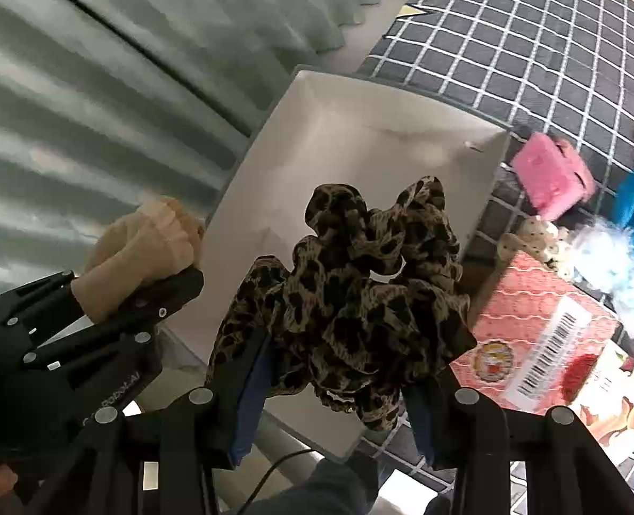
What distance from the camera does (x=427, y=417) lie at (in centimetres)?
7.1

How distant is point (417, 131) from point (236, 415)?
0.30 m

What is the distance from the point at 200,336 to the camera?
280mm

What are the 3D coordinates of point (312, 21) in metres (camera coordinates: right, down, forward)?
(-0.024, -0.760, 0.860)

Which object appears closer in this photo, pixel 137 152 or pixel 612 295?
pixel 612 295

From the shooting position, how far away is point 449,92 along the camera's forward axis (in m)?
0.31

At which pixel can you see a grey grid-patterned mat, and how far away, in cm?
(571, 34), 25.5 cm

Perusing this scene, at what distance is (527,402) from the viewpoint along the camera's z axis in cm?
12.6

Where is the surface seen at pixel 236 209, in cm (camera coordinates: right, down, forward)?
(-7.8, -4.6, 31.0)

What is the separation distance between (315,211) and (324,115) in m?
0.29

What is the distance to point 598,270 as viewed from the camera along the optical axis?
0.20 metres

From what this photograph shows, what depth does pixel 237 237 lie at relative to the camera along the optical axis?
33.3 cm

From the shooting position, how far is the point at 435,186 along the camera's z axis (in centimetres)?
9.4

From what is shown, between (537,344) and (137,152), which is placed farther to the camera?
(137,152)

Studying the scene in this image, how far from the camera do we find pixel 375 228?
0.09 meters

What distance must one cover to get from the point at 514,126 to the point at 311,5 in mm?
864

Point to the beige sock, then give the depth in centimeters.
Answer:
(145, 242), 13.6 centimeters

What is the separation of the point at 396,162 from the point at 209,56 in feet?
2.12

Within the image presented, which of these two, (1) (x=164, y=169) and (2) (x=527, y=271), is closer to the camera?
(2) (x=527, y=271)

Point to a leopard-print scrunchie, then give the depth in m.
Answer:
(358, 290), 0.090 m

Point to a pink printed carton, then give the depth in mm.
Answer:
(544,343), 128 mm
